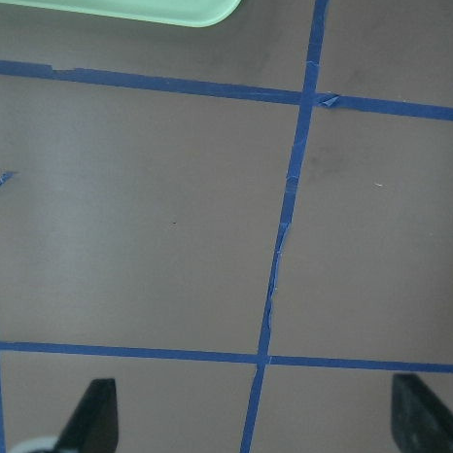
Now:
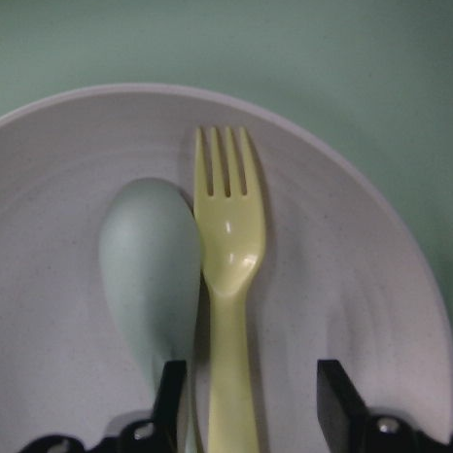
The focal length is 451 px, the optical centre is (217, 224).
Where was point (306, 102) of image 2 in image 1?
out of view
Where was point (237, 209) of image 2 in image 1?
out of view
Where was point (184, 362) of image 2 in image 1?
moved
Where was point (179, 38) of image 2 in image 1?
out of view
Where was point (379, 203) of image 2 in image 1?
out of view
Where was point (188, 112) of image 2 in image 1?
out of view
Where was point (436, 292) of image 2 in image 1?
out of view
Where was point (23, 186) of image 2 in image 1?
out of view
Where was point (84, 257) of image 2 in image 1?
out of view
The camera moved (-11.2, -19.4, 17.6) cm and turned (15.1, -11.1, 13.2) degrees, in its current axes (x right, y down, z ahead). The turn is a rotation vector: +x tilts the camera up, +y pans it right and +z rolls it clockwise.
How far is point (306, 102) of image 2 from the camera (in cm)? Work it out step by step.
In image 1: out of view, so can't triangulate
Estimated depth ≈ 16.2 cm
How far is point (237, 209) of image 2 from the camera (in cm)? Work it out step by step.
In image 1: out of view, so can't triangulate
Estimated depth ≈ 15.7 cm
